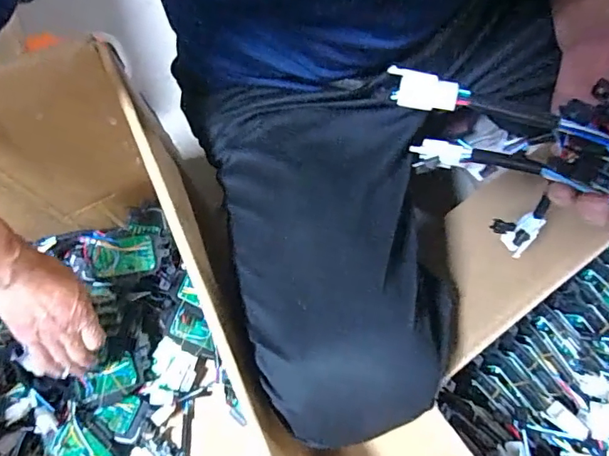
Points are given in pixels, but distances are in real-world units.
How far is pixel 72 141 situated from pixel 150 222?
19.3cm

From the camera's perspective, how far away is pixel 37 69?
445 mm

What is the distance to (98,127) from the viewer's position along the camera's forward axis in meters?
0.54

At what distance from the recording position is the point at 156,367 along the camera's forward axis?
71.5 centimetres

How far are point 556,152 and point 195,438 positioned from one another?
23.97 inches

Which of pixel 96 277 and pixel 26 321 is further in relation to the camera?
pixel 96 277

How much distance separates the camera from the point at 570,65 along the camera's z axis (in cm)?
32.3

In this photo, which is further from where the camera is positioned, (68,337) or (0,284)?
(68,337)

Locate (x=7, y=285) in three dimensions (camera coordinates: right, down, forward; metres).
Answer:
(-0.303, 0.059, 0.509)

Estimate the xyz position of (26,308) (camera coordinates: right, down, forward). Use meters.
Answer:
(-0.298, 0.086, 0.533)

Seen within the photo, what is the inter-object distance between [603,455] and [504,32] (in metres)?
0.36

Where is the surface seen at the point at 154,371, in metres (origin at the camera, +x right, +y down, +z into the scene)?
(-0.215, 0.206, 0.713)

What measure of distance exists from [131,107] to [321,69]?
165 mm

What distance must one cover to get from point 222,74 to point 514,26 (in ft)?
0.85

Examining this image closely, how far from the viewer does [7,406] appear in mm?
664

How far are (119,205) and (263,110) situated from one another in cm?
33.1

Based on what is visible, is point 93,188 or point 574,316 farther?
point 93,188

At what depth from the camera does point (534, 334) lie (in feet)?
1.62

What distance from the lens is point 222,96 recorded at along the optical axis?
0.48 m

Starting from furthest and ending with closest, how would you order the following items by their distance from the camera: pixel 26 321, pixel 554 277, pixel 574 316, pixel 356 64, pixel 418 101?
pixel 26 321 → pixel 574 316 → pixel 356 64 → pixel 554 277 → pixel 418 101

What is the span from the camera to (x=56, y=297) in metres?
0.54

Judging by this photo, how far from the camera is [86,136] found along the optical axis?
54.1 cm

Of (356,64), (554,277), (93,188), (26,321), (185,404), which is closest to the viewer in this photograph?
(554,277)
